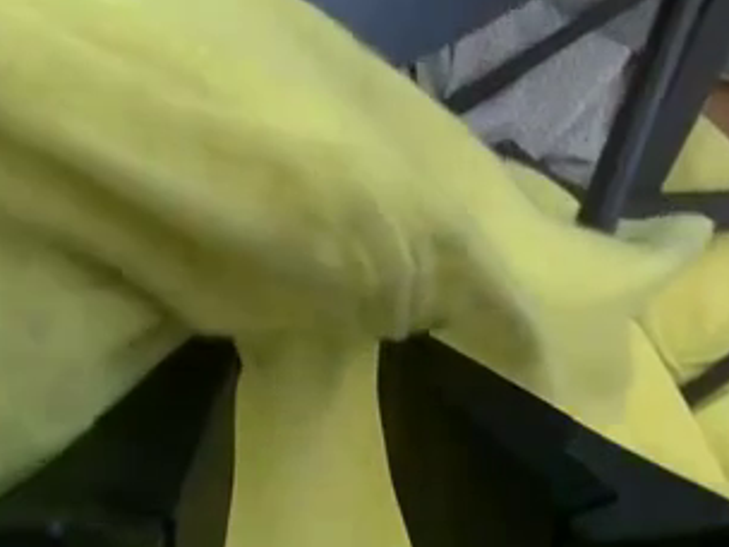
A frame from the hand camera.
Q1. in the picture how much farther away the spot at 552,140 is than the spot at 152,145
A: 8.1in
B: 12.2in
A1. B

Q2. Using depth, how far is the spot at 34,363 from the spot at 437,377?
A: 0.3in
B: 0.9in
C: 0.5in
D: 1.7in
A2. D

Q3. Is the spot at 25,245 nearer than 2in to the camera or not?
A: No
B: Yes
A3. A

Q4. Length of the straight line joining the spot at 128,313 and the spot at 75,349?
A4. 0.3in

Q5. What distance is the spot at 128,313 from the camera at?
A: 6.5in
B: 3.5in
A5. B

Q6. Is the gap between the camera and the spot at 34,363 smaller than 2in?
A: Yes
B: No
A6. B

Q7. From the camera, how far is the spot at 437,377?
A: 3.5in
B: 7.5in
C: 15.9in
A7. A

